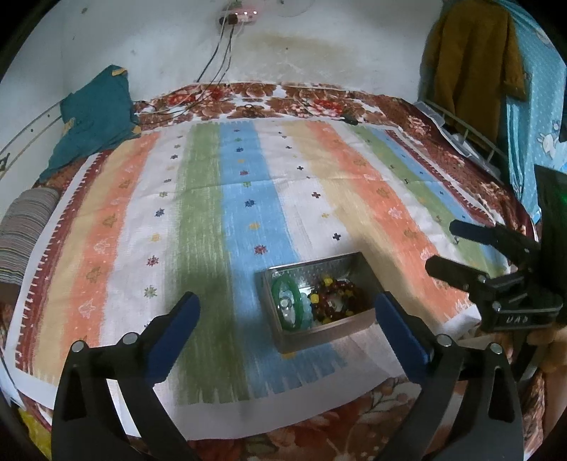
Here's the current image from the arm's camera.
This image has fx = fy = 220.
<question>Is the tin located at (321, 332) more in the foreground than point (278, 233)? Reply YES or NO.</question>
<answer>YES.</answer>
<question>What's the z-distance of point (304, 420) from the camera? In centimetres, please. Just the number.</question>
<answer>17.8</answer>
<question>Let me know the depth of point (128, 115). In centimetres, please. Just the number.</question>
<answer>62.5</answer>
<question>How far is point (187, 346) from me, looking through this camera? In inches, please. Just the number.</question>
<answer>9.2</answer>
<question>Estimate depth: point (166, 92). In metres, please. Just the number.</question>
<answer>0.770</answer>
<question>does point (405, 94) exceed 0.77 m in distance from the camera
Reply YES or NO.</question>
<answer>YES.</answer>
